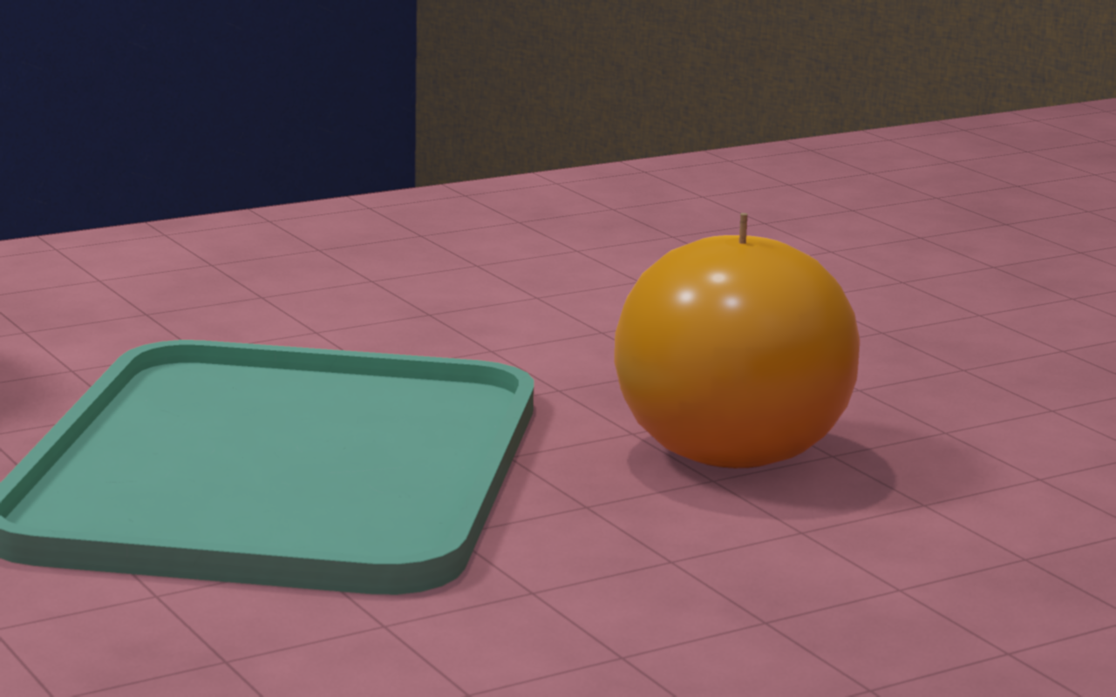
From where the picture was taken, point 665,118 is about three hundred ninety centimetres away.
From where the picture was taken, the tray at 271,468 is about eighty-five centimetres away.
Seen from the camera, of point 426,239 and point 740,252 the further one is point 426,239.
